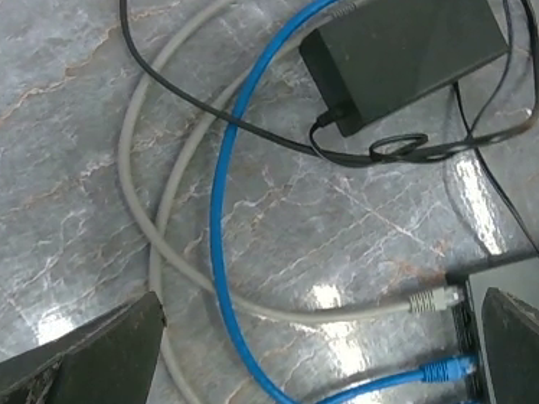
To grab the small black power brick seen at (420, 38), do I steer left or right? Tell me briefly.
right
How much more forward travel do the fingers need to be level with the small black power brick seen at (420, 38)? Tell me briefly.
Roughly 7.9 inches.
